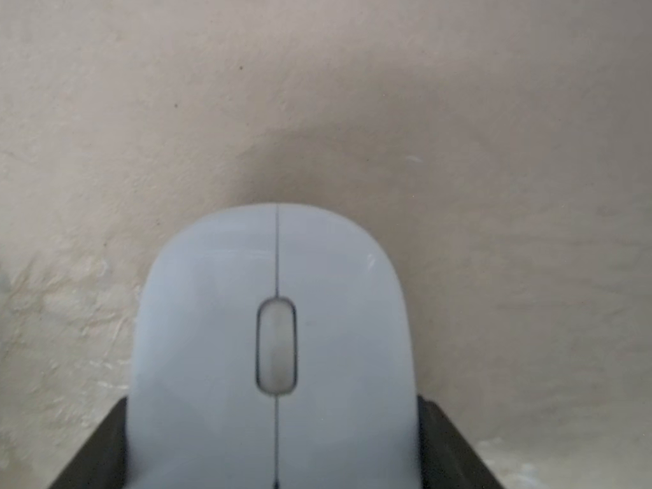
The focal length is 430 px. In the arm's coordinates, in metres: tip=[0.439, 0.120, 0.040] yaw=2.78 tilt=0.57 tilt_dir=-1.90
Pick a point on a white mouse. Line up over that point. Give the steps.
White mouse: at (275, 470)
Going straight down, the gripper lands at: (281, 429)
Offset right in the picture ≈ -0.001 m
Offset up in the picture ≈ 0.002 m
Picture right, in the arm's axes = (cos(yaw), sin(yaw)) = (cos(2.78), sin(2.78)) = (-0.935, 0.354)
Picture up, in the arm's axes = (-sin(yaw), cos(yaw)) = (-0.354, -0.935)
Move = offset right * picture right + offset up * picture up = -0.001 * (-0.935, 0.354) + 0.002 * (-0.354, -0.935) = (0.000, -0.002) m
New position = tip + move = (0.439, 0.120) + (0.000, -0.002) = (0.439, 0.118) m
Length of the move = sqrt(0.000^2 + (-0.002)^2) = 0.002 m
Already lined up (within 0.02 m)? 0.002 < 0.02, so yes
